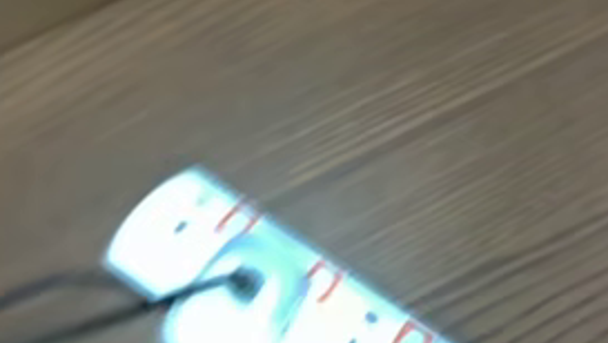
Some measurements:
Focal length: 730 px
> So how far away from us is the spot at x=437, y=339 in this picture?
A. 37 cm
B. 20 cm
A
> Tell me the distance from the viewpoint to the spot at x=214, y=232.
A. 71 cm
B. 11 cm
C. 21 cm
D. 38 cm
D
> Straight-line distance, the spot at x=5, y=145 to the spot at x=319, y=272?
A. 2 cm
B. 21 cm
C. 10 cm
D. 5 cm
B
